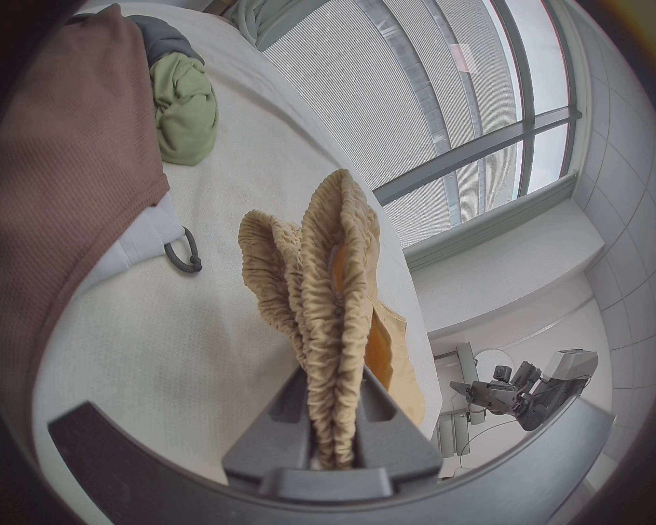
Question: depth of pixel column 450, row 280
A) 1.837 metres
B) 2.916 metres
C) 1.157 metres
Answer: A

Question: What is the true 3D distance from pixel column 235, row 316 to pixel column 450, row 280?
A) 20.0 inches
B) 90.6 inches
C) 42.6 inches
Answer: B

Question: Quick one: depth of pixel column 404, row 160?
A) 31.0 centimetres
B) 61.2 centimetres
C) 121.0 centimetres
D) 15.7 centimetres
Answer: C

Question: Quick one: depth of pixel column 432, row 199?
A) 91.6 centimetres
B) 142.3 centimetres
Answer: B

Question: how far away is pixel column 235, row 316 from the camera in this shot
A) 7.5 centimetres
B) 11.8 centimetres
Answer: B

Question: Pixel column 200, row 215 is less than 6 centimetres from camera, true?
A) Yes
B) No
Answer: B

